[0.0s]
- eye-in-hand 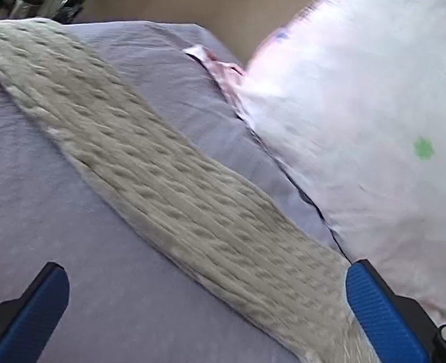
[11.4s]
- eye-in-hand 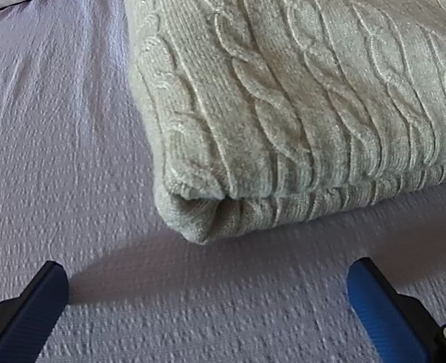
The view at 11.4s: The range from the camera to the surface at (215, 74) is 10 cm.
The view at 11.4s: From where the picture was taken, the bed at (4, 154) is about 14 cm away.
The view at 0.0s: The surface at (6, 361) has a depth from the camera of 6 cm.
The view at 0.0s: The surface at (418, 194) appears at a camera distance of 31 cm.
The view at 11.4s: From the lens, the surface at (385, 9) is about 12 cm away.
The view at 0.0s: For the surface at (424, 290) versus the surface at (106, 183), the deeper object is the surface at (424, 290).
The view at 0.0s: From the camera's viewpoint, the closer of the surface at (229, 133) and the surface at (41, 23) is the surface at (41, 23).
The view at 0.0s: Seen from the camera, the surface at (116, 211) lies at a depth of 18 cm.
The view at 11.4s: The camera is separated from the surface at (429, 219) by 13 cm.
